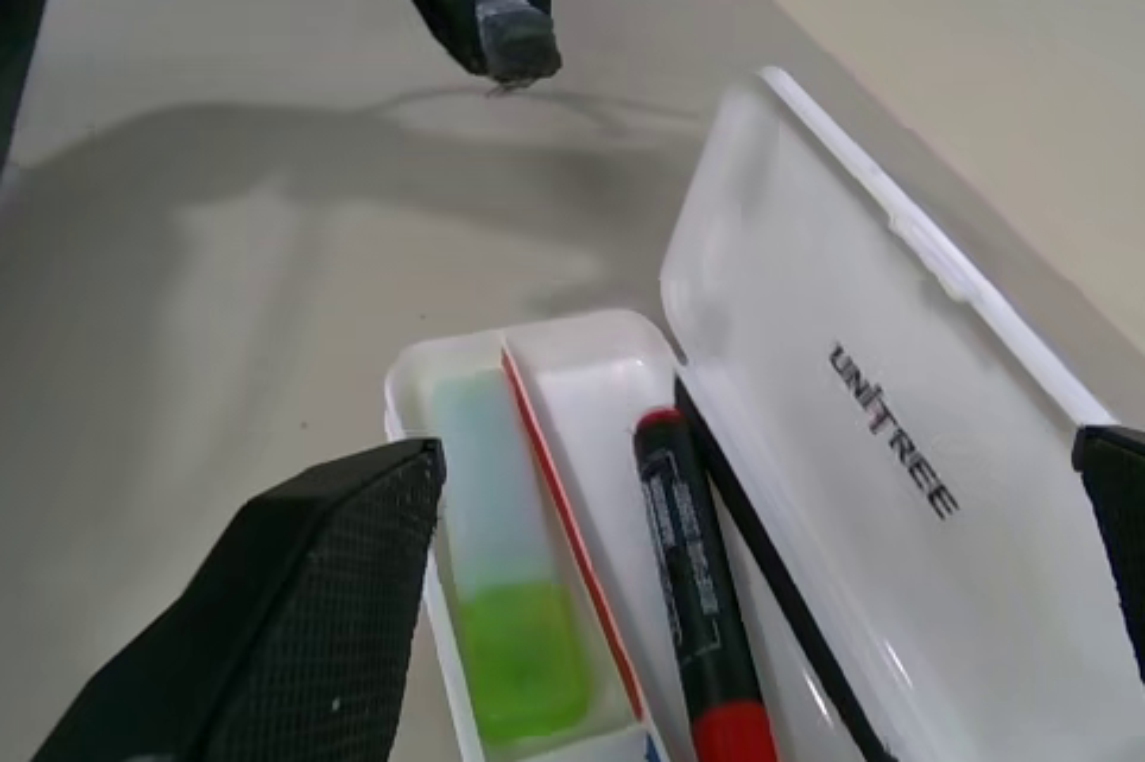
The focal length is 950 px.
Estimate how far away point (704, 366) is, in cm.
29.9
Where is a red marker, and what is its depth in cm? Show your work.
Position in the image: (728, 713)
Edge pixels: (676, 650), (745, 633)
Apparent size = sqrt((745 - 676)**2 + (650 - 633)**2) = 71 px
Physical size ~ 1.7 cm
Depth = focal length * physical size / apparent size = 950 * 1.7 / 71 = 22.7 cm
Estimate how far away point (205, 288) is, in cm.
32.3
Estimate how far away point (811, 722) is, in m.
0.235
